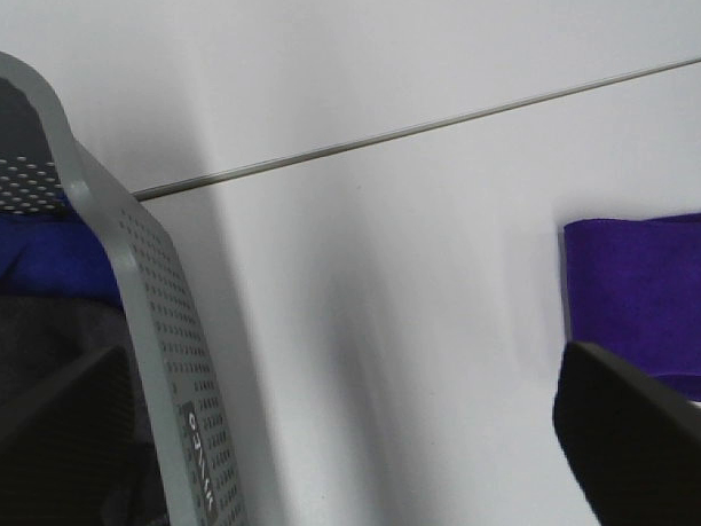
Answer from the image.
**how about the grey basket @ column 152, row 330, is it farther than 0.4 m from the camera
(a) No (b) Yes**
(a)

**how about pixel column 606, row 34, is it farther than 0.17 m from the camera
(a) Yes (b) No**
(a)

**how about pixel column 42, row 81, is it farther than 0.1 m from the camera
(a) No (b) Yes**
(b)

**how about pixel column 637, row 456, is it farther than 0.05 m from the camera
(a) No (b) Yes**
(b)

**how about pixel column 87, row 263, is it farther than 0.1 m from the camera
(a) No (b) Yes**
(b)

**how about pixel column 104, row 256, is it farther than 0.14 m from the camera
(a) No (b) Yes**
(b)

